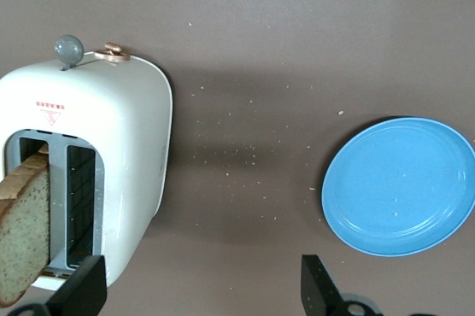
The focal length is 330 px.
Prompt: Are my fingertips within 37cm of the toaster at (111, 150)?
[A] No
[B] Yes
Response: B

